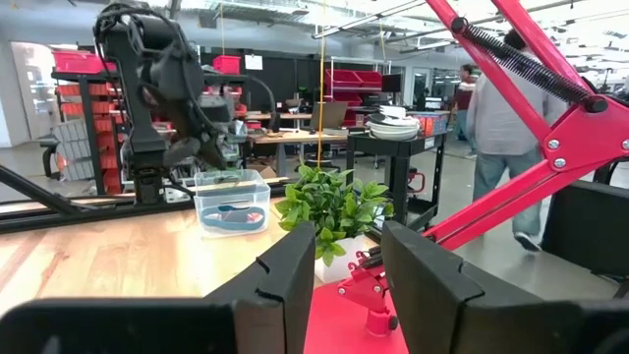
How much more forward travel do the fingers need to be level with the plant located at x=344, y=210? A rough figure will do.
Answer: That'd be 26 cm.
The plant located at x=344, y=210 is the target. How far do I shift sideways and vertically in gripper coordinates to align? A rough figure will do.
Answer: It's 2 cm to the right and 12 cm down.
